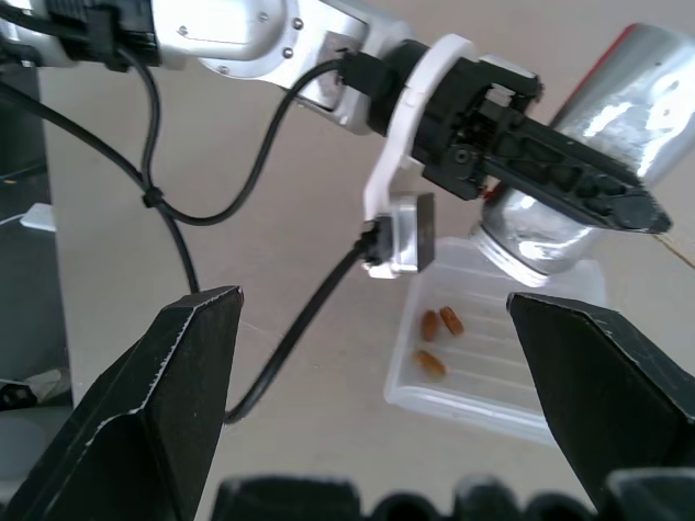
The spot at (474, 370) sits 263mm from the camera.
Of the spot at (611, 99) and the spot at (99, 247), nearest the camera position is the spot at (611, 99).
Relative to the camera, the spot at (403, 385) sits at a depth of 260mm.
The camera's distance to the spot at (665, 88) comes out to 161mm.
